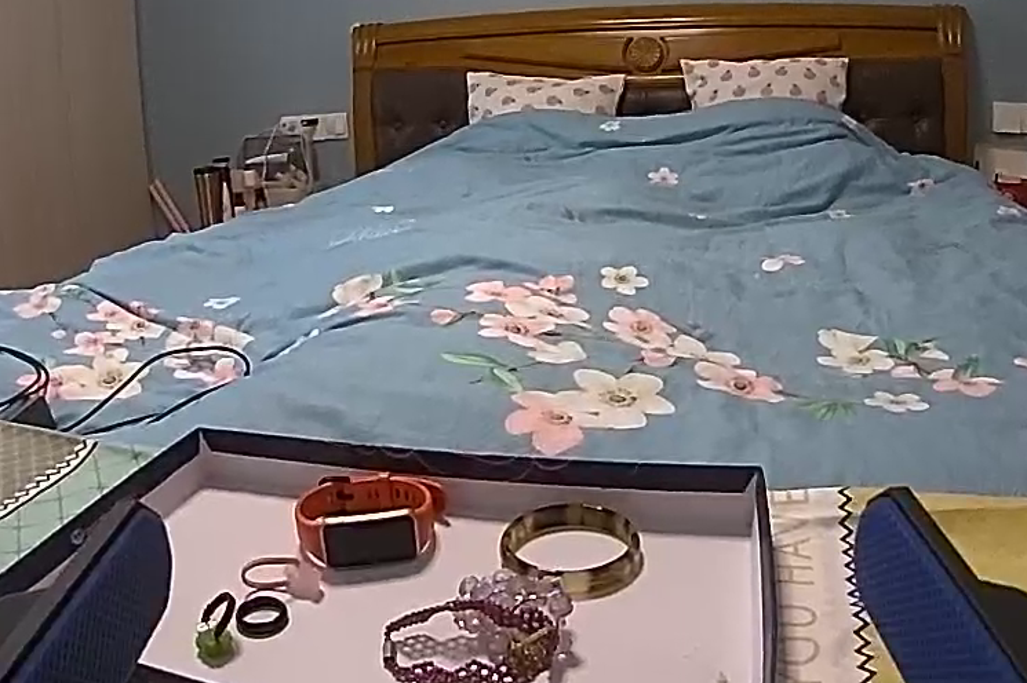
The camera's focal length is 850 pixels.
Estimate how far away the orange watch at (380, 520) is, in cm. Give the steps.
Physical size ≈ 6.6 cm
Endpoints: (297, 525), (443, 517)
Apparent size = √((443 − 297)² + (525 − 517)²) = 146 px
Distance = focal length × physical size / apparent size = 850 × 6.6 / 146 = 38.4 cm
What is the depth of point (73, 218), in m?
2.60
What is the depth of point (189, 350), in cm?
98.9
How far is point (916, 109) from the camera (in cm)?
203.8
